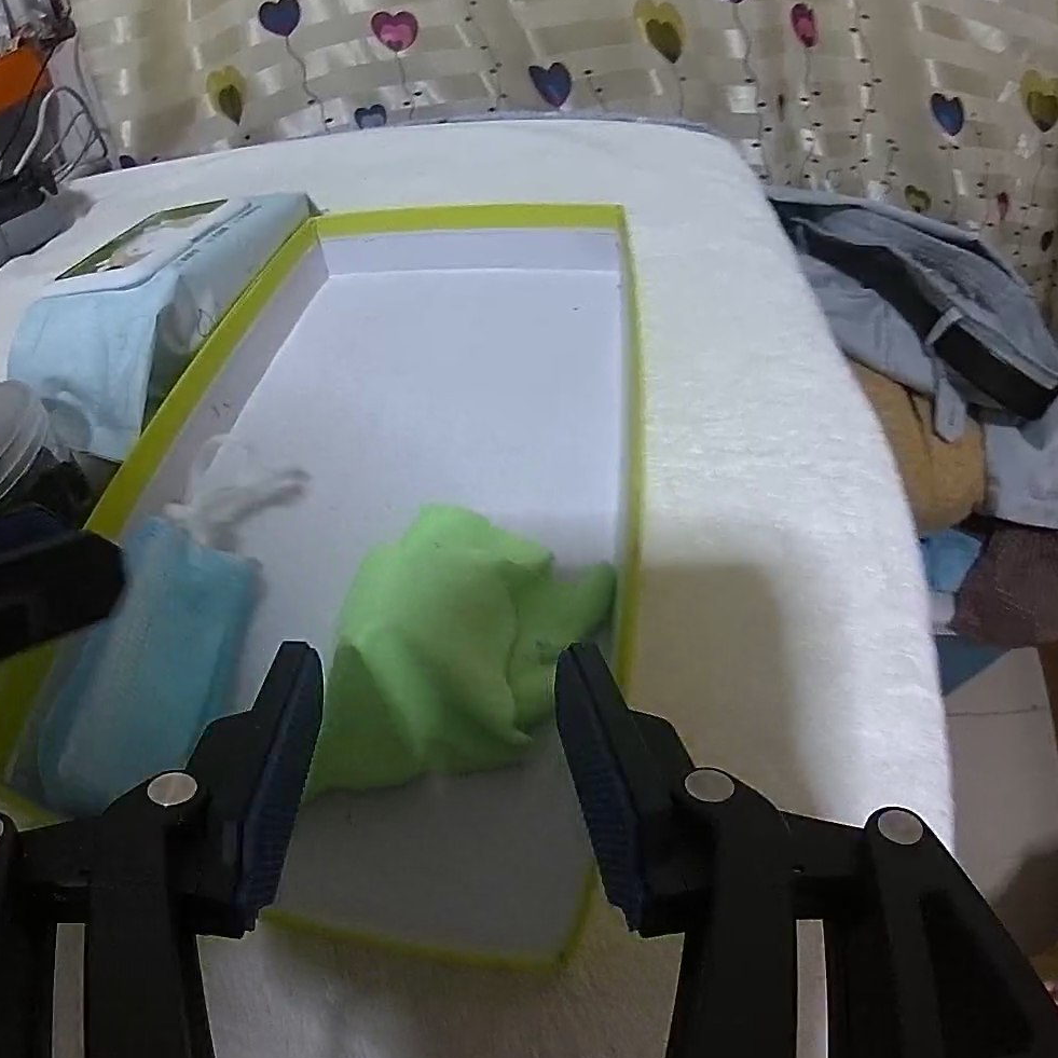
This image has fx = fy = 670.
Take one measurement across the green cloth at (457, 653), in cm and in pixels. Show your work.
Actual size ≈ 6.4 cm
Opposite edges: (408, 780), (505, 532)
Size in pixels = √((505 - 408)² + (780 - 532)²) = 266 px
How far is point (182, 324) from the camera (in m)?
0.224
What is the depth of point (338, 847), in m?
0.139
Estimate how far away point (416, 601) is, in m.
0.144
